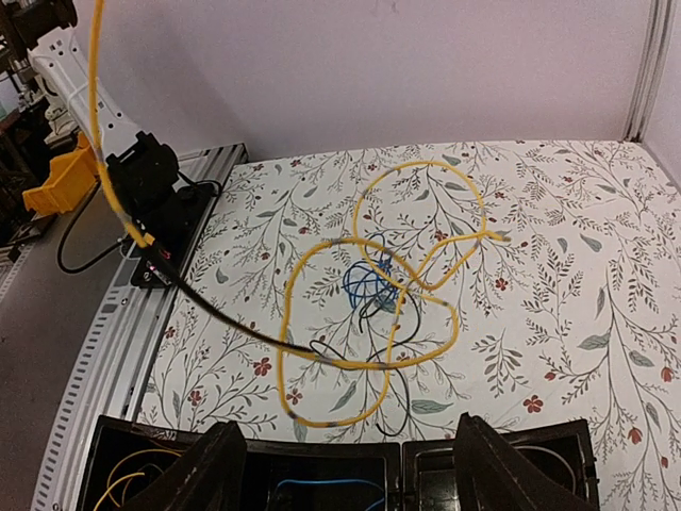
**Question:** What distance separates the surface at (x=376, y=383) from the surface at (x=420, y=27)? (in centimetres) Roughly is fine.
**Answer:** 47 centimetres.

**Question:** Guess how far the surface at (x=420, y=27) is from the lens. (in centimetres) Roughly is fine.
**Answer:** 45 centimetres.

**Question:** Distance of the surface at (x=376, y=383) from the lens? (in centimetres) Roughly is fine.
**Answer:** 30 centimetres.

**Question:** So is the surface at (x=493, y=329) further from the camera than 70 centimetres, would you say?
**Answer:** Nope.

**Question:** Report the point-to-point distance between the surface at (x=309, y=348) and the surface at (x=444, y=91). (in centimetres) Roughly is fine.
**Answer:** 44 centimetres.

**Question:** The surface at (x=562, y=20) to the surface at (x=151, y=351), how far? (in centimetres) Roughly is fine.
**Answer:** 71 centimetres.

